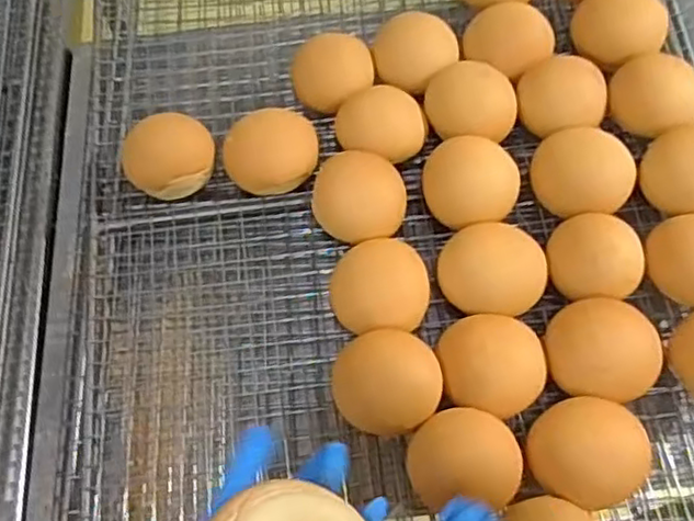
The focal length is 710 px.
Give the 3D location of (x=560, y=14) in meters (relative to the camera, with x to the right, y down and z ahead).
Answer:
(0.216, -0.248, 0.736)

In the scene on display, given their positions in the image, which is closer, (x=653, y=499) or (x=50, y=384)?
(x=653, y=499)

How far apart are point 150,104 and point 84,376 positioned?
0.271m

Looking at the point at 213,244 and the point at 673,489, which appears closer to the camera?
the point at 673,489

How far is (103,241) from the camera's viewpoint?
59.8 cm

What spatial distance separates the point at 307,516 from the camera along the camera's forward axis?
272mm

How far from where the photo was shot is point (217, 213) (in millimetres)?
610

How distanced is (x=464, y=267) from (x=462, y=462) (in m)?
0.155

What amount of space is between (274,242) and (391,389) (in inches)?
6.98

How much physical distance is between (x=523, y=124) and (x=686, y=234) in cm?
16.2

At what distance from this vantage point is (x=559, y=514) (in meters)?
0.457

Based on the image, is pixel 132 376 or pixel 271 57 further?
pixel 271 57

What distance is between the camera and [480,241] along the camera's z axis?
1.828 ft

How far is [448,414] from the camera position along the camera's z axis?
1.571ft

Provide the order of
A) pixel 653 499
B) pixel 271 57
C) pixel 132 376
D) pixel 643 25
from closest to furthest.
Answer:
pixel 653 499 < pixel 132 376 < pixel 643 25 < pixel 271 57

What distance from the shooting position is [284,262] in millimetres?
597

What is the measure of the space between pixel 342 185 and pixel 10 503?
1.173ft

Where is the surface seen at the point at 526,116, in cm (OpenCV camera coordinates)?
(15.4, -12.2, 61.9)

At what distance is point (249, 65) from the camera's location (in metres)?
0.707

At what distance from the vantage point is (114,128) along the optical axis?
66.3 centimetres

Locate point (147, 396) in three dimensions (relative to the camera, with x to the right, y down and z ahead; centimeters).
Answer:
(-15.8, 10.8, 55.4)

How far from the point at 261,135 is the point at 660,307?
0.352 metres

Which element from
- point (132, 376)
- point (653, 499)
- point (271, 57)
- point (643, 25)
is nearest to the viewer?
point (653, 499)
